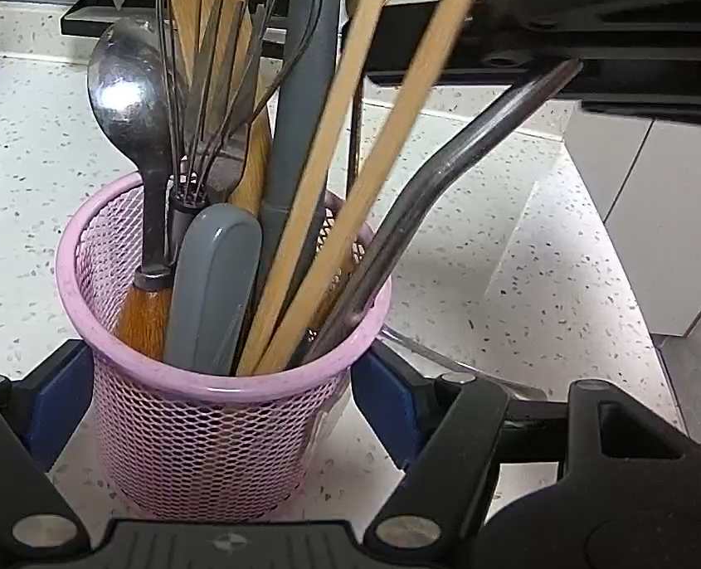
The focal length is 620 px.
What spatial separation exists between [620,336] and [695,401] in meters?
1.297

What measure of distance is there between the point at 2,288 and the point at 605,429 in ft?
0.829

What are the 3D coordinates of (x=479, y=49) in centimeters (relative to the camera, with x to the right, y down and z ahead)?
(3.1, -5.2, 13.3)

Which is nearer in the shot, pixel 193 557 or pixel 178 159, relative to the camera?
pixel 193 557

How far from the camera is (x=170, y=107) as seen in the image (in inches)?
5.37

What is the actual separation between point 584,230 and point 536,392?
0.477 feet

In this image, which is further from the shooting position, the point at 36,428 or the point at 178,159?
the point at 178,159

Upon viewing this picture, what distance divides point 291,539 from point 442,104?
1.351 feet

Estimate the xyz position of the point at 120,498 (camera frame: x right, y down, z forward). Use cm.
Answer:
(-7.6, 7.7, 19.7)

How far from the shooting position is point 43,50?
393 mm

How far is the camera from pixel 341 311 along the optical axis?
0.141 m

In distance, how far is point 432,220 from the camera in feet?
1.152

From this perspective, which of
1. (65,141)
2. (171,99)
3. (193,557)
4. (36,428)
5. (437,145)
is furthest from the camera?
(437,145)

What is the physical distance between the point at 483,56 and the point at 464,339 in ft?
0.576

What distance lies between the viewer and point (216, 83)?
13.5 cm

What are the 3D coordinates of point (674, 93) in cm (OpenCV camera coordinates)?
(8.7, -4.6, 14.1)

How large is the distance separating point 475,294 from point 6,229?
0.790 feet

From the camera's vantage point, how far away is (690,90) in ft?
0.445

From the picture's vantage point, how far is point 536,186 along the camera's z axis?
403 mm

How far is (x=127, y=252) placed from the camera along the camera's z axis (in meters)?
0.161

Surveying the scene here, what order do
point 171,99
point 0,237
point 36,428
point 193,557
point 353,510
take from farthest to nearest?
point 0,237 > point 353,510 > point 171,99 > point 36,428 > point 193,557

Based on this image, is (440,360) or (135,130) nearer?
(135,130)

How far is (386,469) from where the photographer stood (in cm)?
23.4
